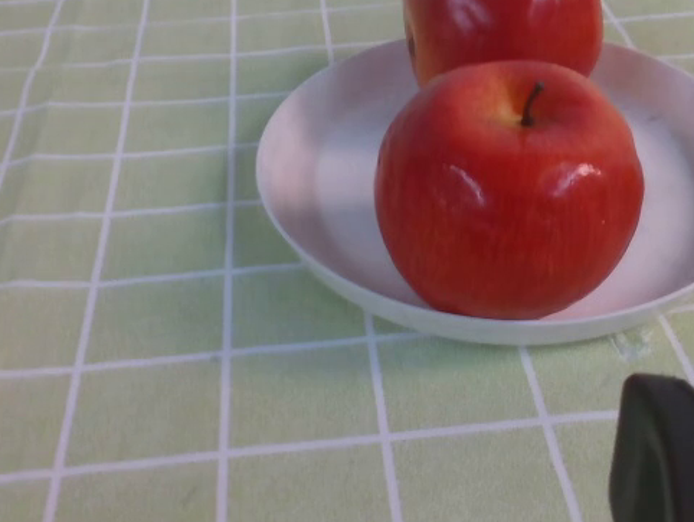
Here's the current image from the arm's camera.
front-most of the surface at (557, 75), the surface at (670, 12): The surface at (557, 75).
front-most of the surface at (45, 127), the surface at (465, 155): The surface at (465, 155).
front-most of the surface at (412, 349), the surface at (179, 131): The surface at (412, 349).
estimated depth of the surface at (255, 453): 10.2 inches.
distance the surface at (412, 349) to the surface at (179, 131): 6.5 inches.
